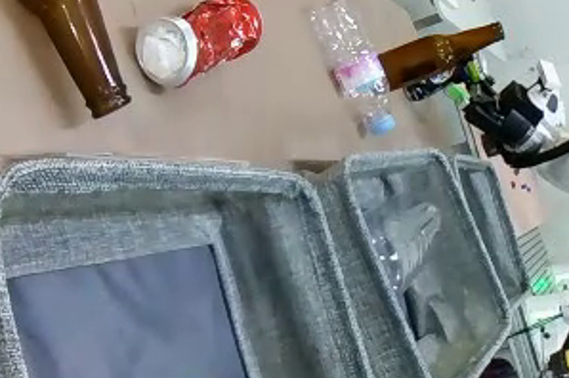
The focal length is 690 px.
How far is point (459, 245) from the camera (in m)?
0.792
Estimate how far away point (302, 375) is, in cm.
48.8
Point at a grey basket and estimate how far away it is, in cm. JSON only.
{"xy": [317, 352], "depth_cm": 47.8}
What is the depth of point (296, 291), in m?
0.480
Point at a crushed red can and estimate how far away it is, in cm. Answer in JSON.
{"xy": [220, 29], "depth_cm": 49.9}
